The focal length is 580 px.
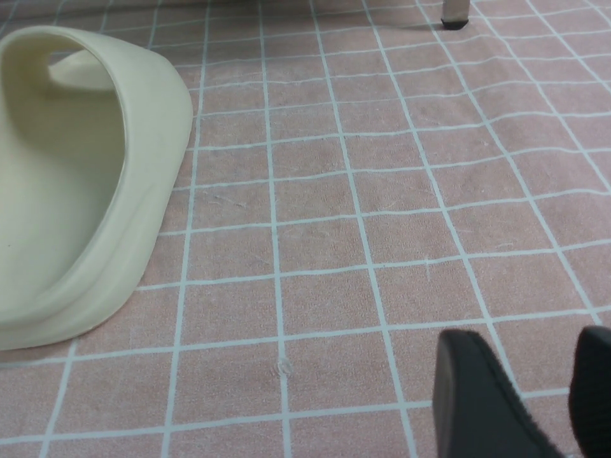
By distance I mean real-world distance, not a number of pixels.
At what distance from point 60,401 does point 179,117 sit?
0.168 meters

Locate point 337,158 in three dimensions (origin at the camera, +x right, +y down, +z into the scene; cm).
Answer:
(2.0, -4.3, 35.4)

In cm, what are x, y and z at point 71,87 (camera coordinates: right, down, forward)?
(-14.9, -9.0, 36.9)

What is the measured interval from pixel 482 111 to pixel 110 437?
289 mm

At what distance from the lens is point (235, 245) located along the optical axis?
306mm

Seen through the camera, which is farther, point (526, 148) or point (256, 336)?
point (526, 148)

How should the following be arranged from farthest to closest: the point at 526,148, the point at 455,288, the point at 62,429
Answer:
the point at 526,148
the point at 455,288
the point at 62,429

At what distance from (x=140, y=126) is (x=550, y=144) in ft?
0.766

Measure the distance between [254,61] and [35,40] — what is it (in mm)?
185

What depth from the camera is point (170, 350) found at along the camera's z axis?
260 mm

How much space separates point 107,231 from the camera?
26.1 centimetres

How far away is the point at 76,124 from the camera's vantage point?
13.77 inches

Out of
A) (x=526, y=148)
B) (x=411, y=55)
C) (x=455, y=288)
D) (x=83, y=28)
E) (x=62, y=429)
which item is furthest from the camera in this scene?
(x=83, y=28)

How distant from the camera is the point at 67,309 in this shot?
0.253 metres

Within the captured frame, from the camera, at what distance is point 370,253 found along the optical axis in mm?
292

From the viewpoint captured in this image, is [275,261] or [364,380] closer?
[364,380]

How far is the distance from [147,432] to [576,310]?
19.0cm

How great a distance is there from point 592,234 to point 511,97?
13.2 cm

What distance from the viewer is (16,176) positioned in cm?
31.6

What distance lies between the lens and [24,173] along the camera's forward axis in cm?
31.9

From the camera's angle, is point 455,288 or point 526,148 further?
point 526,148

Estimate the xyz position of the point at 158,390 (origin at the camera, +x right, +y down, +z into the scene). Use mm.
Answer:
(-63, 69, 245)

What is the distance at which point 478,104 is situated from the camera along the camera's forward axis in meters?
0.383
